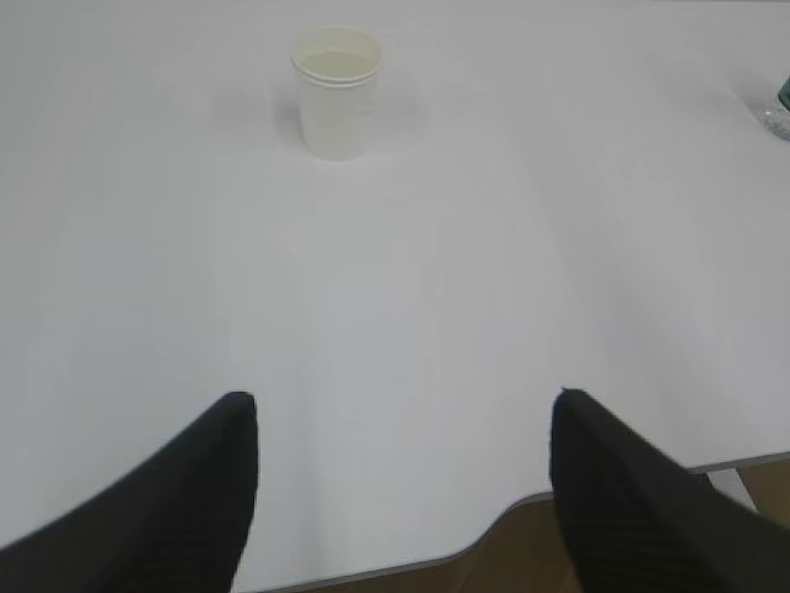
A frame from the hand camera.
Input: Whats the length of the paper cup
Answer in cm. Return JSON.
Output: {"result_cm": 10.7}
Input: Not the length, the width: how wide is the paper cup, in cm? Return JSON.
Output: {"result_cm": 6.0}
